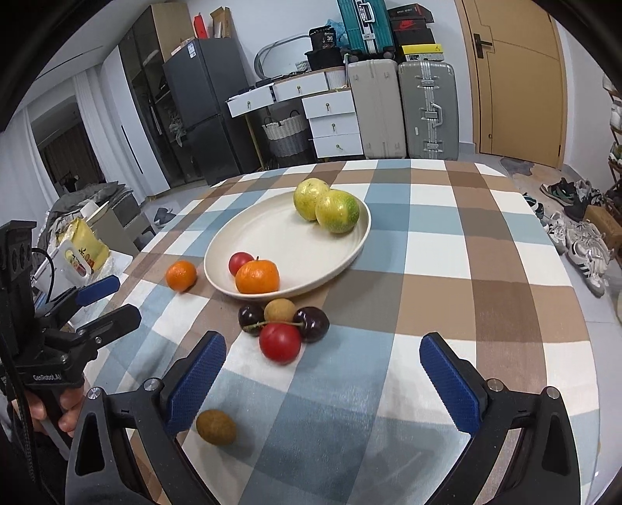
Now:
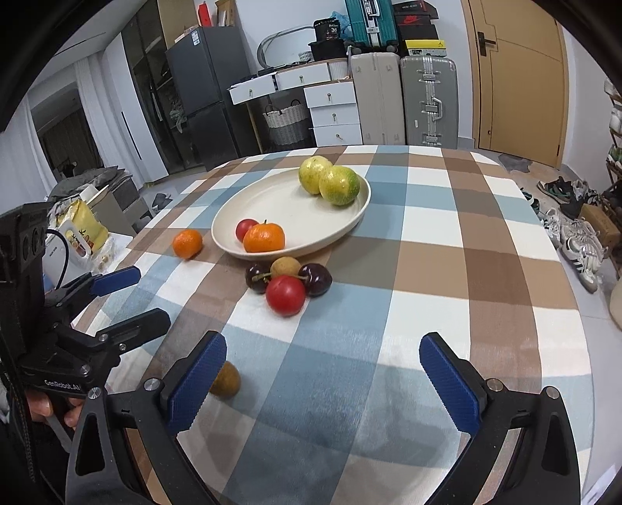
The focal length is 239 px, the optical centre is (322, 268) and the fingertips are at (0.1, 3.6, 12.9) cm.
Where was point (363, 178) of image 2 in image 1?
[363, 202]
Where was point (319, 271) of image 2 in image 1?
[315, 316]
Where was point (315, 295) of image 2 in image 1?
[312, 341]
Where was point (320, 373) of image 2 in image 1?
[318, 423]
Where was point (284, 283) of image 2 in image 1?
[277, 331]
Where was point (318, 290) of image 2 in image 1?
[314, 336]
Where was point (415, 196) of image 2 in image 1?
[419, 219]
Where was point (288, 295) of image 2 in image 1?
[282, 343]
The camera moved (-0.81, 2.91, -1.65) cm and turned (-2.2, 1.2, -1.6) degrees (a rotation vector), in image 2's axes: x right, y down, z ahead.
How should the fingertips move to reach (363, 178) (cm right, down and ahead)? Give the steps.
Match in image 1: (363, 202)
Lens distortion: too large to triangulate
Depth by eye ≈ 30.2 cm
Right of the camera ≈ 5.5 cm
Down from the camera ≈ -12.1 cm
Offset = (right, down, depth) - fingertips = (5.5, -12.1, 30.2) - (0.1, 3.6, 12.9) = (5.4, -15.7, 17.3) cm
Would closing now pinch that exact spot? no
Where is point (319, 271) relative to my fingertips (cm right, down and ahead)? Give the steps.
Match in image 1: (315, 316)
Lens distortion: small
With the camera's turn undone = (315, 316) rotated by (2.2, -1.2, 1.6) degrees = (309, 306)
Disparity in y = 306 - 271 = 35 px
Pixels from centre = 306 - 268 = 38 px
Depth = (focal length × move down - pixels from centre × move ahead) / disparity = (239 × 2.91 - 38 × (-1.65)) / 35 = (695.49 - (-62.7)) / 35 = 758.19 / 35 = 21.7 cm
Right of the camera = (x - centre x) × depth / focal length = (319 - 322) × 21.7 / 239 = -0.3 cm
Down from the camera = (y - centre y) × depth / focal length = (271 - 268) × 21.7 / 239 = 0.3 cm
Offset = (right, down, depth) - fingertips = (-0.3, 0.3, 21.7) - (0.1, 3.6, 12.9) = (-0.4, -3.3, 8.8) cm
Would closing now pinch that exact spot? no
